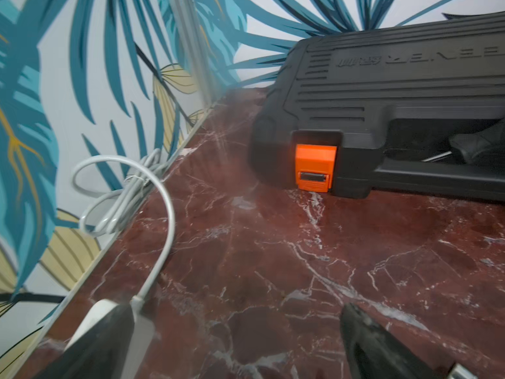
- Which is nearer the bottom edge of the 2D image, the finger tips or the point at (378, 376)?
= the point at (378, 376)
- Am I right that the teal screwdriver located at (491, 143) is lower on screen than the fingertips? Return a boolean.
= false
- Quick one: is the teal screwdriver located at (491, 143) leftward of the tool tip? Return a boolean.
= false
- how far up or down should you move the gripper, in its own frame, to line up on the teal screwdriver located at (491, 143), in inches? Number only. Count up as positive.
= 1.6
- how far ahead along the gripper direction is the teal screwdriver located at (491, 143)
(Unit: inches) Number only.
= 4.0
